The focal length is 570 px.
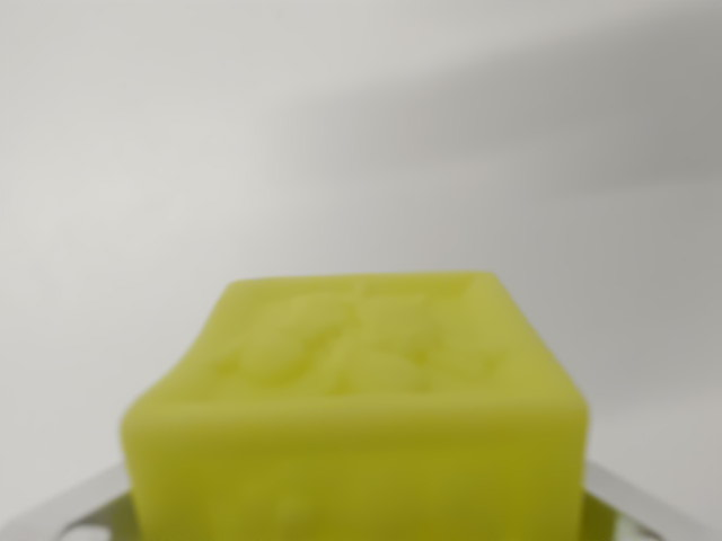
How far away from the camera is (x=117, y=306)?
321 mm

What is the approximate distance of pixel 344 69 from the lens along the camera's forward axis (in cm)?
28.4

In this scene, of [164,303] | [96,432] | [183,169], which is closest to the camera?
[183,169]

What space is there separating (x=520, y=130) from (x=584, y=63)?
0.139ft

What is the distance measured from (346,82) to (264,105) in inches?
1.70

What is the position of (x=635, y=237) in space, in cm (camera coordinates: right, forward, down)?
(14.1, 30.4, -1.9)

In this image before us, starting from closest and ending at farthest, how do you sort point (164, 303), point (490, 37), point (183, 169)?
point (490, 37), point (183, 169), point (164, 303)

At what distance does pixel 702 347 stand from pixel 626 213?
9.1 cm

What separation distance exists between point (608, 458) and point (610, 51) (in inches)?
9.05

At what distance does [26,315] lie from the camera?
323 mm

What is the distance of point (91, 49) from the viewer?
28.2cm

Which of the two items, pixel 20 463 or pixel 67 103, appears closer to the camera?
pixel 67 103

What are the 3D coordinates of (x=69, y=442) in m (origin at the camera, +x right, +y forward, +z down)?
(-0.181, 0.347, 0.103)

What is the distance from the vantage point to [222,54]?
28.3cm

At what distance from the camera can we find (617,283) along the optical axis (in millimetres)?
312

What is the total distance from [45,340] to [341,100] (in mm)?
215

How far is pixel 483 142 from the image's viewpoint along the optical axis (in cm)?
29.3

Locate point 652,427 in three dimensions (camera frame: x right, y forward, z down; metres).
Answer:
(0.166, 0.337, 0.091)

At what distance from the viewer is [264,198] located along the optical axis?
0.30 m

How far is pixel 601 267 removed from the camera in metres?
0.31

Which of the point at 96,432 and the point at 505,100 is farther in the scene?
the point at 96,432

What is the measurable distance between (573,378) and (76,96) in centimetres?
30.6
